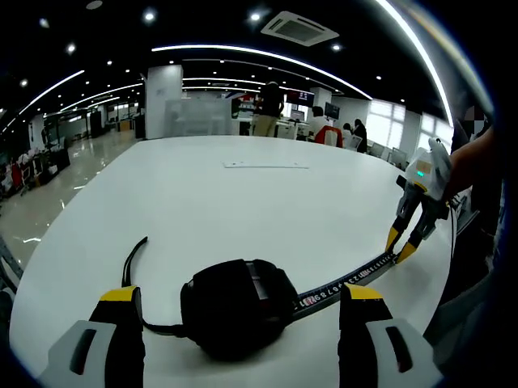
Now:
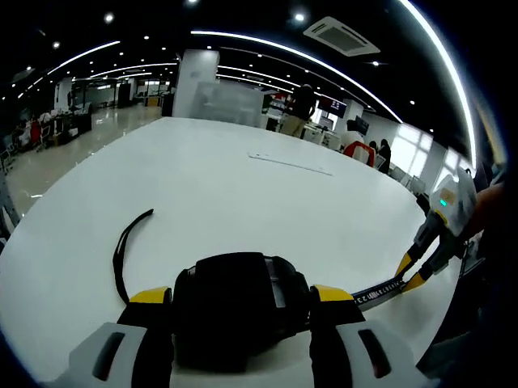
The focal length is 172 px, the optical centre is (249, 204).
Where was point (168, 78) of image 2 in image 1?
[136, 100]
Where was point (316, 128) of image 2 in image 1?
[289, 122]
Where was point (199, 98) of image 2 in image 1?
[169, 115]
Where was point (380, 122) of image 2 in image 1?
[350, 103]
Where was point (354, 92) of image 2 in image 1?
[320, 80]
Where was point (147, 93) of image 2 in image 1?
[118, 118]
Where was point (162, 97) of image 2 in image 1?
[133, 119]
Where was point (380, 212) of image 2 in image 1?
[363, 194]
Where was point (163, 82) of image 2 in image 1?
[131, 104]
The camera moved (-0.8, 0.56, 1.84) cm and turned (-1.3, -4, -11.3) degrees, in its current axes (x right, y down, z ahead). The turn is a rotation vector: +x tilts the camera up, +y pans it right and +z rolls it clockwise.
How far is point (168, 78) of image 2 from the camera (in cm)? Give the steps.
Match in image 1: (136, 100)
Lens distortion: too large to triangulate
Estimated depth ≈ 444.2 cm
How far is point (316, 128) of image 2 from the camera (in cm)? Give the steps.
Match in image 1: (289, 122)
Lens distortion: too large to triangulate
Estimated depth ≈ 364.5 cm
